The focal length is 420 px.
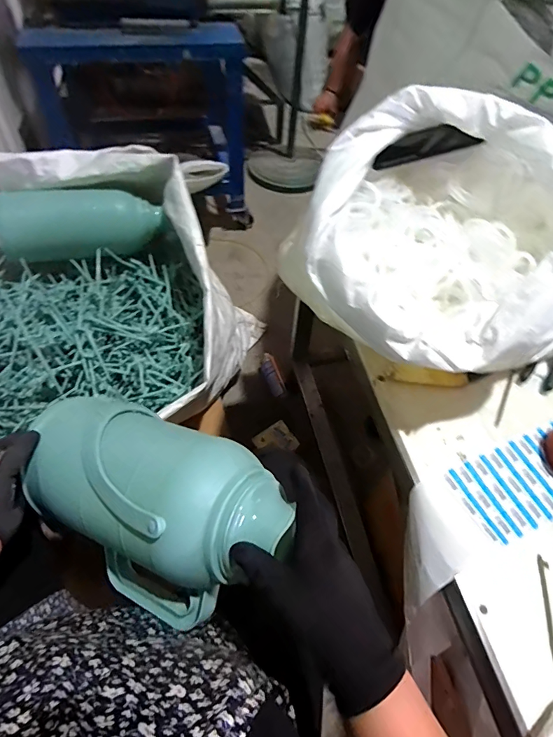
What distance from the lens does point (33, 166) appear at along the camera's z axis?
86.7 centimetres

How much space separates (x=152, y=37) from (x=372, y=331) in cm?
124.7

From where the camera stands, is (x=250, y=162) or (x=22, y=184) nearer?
(x=22, y=184)

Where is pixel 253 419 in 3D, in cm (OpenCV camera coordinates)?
(-6.3, 14.1, 117.1)

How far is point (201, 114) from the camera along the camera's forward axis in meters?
1.736

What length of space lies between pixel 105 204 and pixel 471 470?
3.006ft

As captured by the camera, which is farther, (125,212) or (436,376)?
(125,212)

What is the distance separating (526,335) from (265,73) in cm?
218.6

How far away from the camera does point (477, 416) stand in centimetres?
61.9

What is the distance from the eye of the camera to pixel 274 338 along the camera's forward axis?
142.8 cm

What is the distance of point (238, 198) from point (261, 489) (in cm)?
147.3

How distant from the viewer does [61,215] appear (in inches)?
37.64

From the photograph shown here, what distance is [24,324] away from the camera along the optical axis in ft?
2.812

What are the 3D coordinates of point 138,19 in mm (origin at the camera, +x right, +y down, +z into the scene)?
(-384, -970, 1165)

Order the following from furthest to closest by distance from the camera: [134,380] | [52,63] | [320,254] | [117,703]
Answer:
[52,63] → [134,380] → [320,254] → [117,703]

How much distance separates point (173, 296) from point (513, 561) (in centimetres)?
80.4

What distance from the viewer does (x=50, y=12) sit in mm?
1119

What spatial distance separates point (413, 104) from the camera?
565 mm

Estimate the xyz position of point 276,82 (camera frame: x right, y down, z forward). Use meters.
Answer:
(0.002, -1.347, 1.978)

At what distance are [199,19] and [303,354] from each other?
3.421 ft

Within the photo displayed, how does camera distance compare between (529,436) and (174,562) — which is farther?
(529,436)

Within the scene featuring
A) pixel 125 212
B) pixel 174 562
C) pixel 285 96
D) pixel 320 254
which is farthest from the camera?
pixel 285 96

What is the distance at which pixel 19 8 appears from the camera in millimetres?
1237
